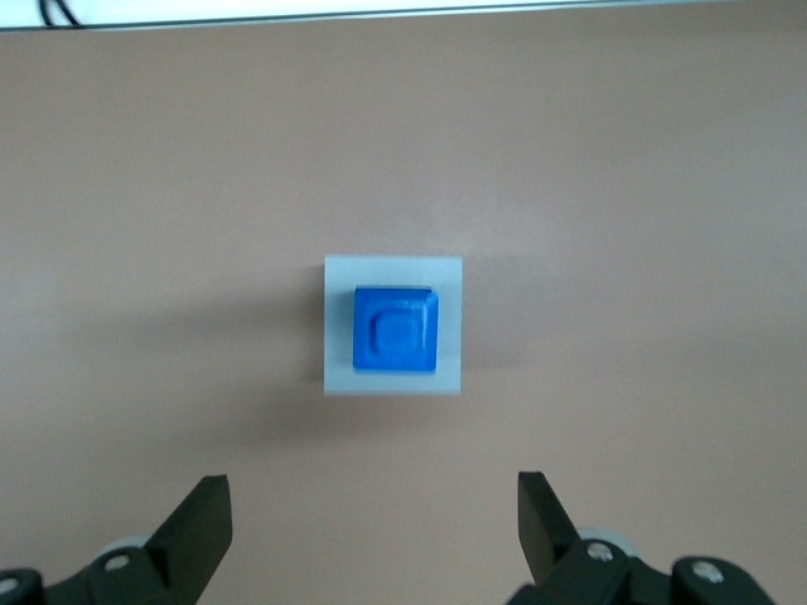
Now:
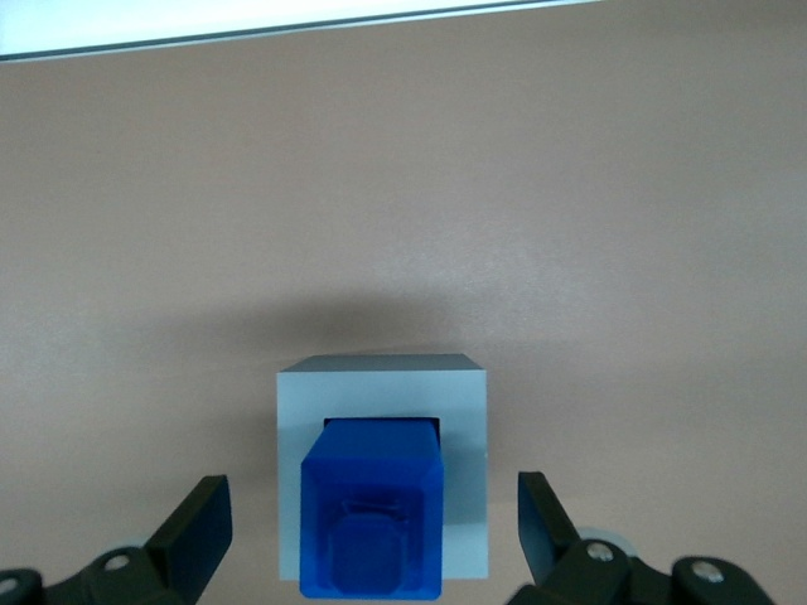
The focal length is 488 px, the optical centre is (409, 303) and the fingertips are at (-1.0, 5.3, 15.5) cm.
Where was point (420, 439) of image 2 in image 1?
[423, 289]
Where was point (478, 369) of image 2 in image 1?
[457, 258]
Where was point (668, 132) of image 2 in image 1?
[593, 107]
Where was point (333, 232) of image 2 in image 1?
[351, 171]
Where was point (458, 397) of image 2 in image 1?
[444, 276]
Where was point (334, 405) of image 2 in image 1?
[363, 277]
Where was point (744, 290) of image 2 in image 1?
[641, 223]
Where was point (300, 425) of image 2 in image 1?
[340, 290]
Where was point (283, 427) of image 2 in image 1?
[328, 292]
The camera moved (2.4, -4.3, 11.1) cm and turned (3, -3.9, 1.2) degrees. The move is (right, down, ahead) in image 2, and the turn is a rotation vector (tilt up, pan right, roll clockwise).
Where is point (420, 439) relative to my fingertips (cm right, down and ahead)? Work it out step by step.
In image 1: (423, 289)
Lens distortion: small
Corrected for the turn = (423, 289) rotated by (-3, 3.9, -1.2) degrees = (456, 314)
Disparity in y = 314 − 439 = -125 px
Pixels from centre = 314 − 303 = 11 px
Depth = (focal length × move down − pixels from centre × move ahead) ÷ disparity = (488 × (-4.3) − 11 × 11.1) ÷ (-125) = (-2098.4 − 122.1) ÷ (-125) = -2220.5 ÷ (-125) = 17.8 cm
Right of the camera = (x − centre x) × depth ÷ focal length = (420 − 409) × 17.8 ÷ 488 = 0.4 cm
Down from the camera = (y − centre y) × depth ÷ focal length = (439 − 303) × 17.8 ÷ 488 = 5.0 cm
Offset = (right, down, depth) − fingertips = (0.4, 5.0, 17.8) − (-1.0, 5.3, 15.5) = (1.4, -0.3, 2.3) cm
Would closing now pinch that exact spot? no
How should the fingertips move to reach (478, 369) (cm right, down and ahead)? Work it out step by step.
In image 1: (457, 258)
Lens distortion: small
Corrected for the turn = (457, 258) rotated by (-3, 3.9, -1.2) degrees = (490, 282)
Disparity in y = 282 − 369 = -87 px
Pixels from centre = 282 − 303 = -21 px
Depth = (focal length × move down − pixels from centre × move ahead) ÷ disparity = (488 × (-4.3) − (-21) × 11.1) ÷ (-87) = (-2098.4 − (-233.1)) ÷ (-87) = -1865.3 ÷ (-87) = 21.4 cm
Right of the camera = (x − centre x) × depth ÷ focal length = (478 − 409) × 21.4 ÷ 488 = 3.0 cm
Down from the camera = (y − centre y) × depth ÷ focal length = (369 − 303) × 21.4 ÷ 488 = 2.9 cm
Offset = (right, down, depth) − fingertips = (3.0, 2.9, 21.4) − (-1.0, 5.3, 15.5) = (4.0, -2.4, 5.9) cm
Would closing now pinch that exact spot? no
